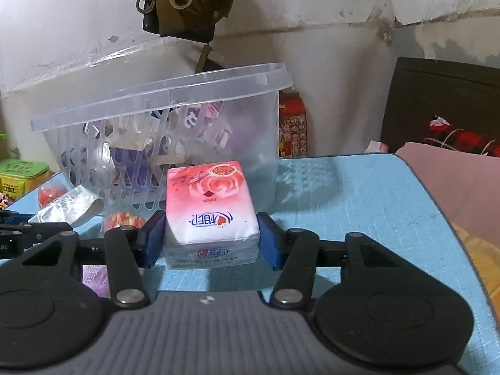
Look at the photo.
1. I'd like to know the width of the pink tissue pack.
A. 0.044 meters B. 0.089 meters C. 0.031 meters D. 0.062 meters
A. 0.044 meters
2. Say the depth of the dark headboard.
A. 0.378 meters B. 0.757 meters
B. 0.757 meters
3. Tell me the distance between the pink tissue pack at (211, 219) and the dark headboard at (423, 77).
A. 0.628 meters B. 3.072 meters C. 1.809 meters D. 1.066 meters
D. 1.066 meters
